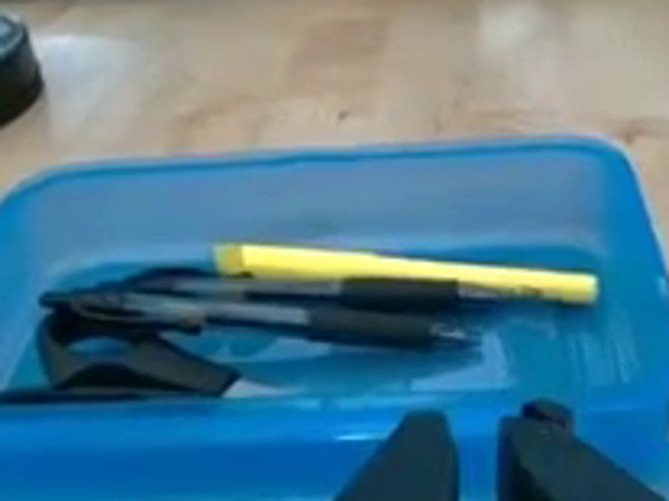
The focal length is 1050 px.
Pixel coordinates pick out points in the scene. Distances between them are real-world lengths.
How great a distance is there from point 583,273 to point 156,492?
162 mm

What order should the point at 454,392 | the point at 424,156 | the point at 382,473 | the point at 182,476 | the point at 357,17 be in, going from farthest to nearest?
the point at 357,17 → the point at 424,156 → the point at 454,392 → the point at 182,476 → the point at 382,473

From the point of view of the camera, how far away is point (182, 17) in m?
0.623

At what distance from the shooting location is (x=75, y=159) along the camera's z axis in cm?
48.0

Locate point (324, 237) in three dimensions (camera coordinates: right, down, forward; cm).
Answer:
(-0.3, -0.5, 37.8)

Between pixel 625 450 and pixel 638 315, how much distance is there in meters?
0.061

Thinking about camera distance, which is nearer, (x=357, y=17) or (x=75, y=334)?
(x=75, y=334)

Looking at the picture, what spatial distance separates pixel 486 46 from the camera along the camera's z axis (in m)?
0.539

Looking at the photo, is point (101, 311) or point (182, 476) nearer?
point (182, 476)

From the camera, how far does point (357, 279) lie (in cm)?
34.8

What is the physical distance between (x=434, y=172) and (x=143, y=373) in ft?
0.401

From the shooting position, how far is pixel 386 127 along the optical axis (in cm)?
47.2

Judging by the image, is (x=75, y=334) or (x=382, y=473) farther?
(x=75, y=334)

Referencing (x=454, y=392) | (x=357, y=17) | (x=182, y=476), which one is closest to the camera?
(x=182, y=476)

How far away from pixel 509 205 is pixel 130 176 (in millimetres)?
134

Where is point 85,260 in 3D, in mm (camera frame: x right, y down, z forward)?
(-89, 4, 380)

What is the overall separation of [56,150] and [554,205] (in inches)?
9.61

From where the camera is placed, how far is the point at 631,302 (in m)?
0.308

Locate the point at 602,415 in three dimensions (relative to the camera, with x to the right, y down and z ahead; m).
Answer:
(0.064, 0.039, 0.248)

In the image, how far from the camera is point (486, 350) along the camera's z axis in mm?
328

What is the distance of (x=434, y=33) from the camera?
56.0 cm

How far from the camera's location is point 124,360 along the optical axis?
0.324m

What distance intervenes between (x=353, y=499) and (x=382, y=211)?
0.957 ft
